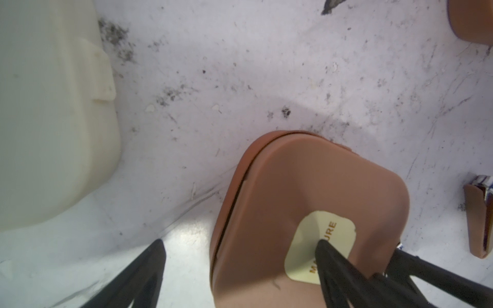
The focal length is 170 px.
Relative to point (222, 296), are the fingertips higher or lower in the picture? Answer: higher
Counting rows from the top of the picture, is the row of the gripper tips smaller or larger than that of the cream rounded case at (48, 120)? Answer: larger
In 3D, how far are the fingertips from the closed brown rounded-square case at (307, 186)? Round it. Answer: approx. 2 inches
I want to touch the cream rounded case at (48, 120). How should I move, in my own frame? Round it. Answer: left 3 inches, up 3 inches, back 0 inches
